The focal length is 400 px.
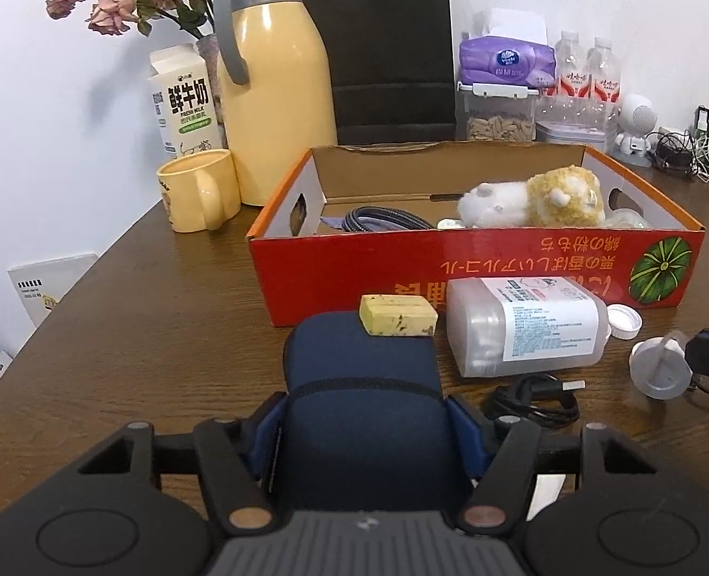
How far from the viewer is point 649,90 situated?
1.805 ft

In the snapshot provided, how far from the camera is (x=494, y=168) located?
42.4cm

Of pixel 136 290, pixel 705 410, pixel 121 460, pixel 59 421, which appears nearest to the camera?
pixel 121 460

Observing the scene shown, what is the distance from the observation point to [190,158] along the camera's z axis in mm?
476

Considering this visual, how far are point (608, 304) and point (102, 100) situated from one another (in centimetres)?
90.1

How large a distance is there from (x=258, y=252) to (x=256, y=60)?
27.0 centimetres

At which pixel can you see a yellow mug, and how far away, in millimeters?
(200, 190), 392 millimeters

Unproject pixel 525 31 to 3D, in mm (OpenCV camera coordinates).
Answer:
(253, -391, 474)

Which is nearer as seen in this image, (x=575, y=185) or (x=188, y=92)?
(x=575, y=185)

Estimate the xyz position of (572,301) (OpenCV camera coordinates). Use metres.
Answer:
(0.113, 0.006, 0.187)

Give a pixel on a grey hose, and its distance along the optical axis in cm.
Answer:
(383, 217), 32.2 cm

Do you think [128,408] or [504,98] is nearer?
[128,408]

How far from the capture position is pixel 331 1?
1.527 ft

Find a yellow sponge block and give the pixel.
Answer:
[397, 315]

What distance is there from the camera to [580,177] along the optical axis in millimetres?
270

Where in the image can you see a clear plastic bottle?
(525, 325)

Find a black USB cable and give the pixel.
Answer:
[533, 400]

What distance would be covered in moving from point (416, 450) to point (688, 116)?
905 millimetres

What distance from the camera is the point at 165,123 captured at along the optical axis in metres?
0.501

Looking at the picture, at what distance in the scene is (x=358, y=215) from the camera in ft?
1.004

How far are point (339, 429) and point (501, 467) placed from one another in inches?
2.39

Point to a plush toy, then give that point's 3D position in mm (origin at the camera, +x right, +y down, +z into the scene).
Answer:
(533, 198), at (150, -76, 309)

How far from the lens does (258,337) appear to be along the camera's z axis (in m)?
0.275
